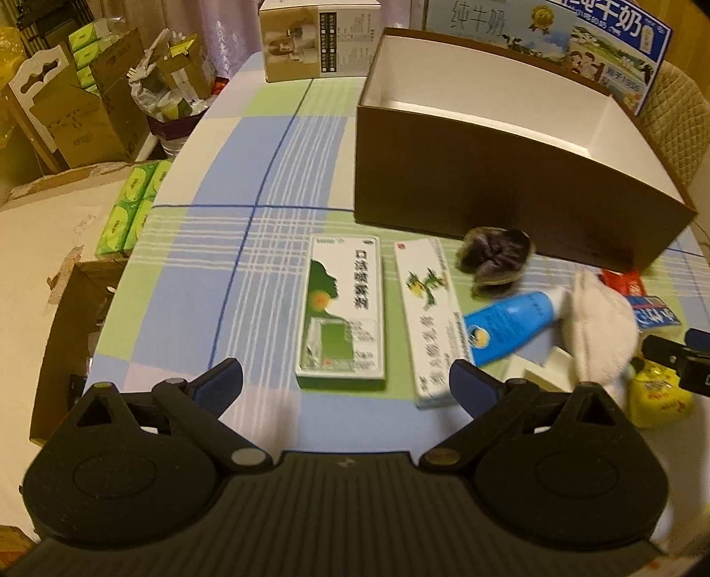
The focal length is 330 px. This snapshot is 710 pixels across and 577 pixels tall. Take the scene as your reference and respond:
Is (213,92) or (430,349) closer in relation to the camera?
(430,349)

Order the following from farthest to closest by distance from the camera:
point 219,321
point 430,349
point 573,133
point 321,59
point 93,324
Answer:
point 93,324
point 321,59
point 573,133
point 219,321
point 430,349

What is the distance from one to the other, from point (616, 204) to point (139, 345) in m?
0.422

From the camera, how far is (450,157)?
0.221 m

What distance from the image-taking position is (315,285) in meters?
0.232

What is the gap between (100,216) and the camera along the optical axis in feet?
2.304

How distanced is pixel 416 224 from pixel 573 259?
172 millimetres

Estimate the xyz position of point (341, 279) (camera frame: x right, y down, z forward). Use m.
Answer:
(-0.004, -0.002, 0.235)

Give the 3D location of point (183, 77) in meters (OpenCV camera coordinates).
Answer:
(-0.489, -0.613, 0.768)

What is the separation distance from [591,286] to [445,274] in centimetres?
11.3

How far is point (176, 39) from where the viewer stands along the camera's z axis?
42.75 inches

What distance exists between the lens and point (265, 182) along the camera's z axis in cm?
33.5

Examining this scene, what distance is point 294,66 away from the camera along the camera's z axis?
44.3cm

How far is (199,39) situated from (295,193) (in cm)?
92.2

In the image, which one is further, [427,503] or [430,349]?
[430,349]

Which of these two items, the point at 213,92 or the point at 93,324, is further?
the point at 213,92

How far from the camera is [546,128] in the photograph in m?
0.391

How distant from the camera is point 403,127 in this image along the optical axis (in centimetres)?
20.8

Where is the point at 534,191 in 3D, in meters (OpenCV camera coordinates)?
(0.149, -0.072, 0.225)

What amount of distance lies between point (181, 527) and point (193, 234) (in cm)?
30.1

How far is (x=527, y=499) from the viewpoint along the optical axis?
0.043 m

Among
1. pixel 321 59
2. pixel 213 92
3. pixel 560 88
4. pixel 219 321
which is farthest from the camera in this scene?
pixel 213 92

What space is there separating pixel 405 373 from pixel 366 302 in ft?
0.194
